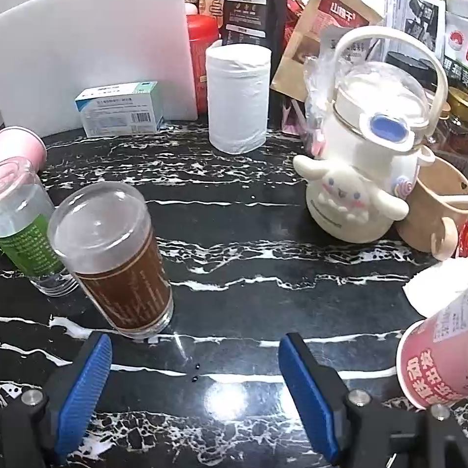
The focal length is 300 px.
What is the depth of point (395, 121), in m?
0.162
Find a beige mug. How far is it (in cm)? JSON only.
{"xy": [432, 224], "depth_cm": 23.1}
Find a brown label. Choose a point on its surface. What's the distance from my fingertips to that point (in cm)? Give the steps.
Where the fingertips would meet: pixel (196, 338), depth ≈ 12.9 cm
Brown label: pixel (134, 293), depth ≈ 18.8 cm
Forward = object depth − fingertip depth = 18.8 − 12.9 = 5.9 cm
Right of the fingertips ≈ -3.8 cm
Down from the fingertips ≈ -1.2 cm
Straight-line distance = √(forward² + right² + down²) = √(5.9² + (-3.8)² + (-1.2)²) = 7.1 cm
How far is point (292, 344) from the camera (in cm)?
10.5
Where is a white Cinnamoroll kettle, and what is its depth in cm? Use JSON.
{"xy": [378, 120], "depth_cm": 16.8}
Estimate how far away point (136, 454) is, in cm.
19.2
